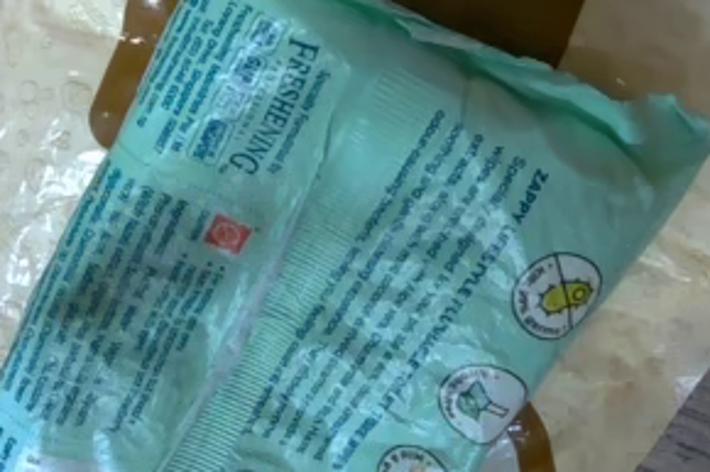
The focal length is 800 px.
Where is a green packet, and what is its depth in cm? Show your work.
Position in the image: (375, 201)
Edges: (87, 191), (498, 434)
Apparent size = √((498 − 87)² + (434 − 191)²) = 477 px
Actual size ≈ 6.7 cm
Depth = focal length × actual size / apparent size = 800 × 6.7 / 477 = 11.2 cm
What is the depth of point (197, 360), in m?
0.116
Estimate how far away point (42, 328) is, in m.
0.114
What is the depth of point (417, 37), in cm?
10.4
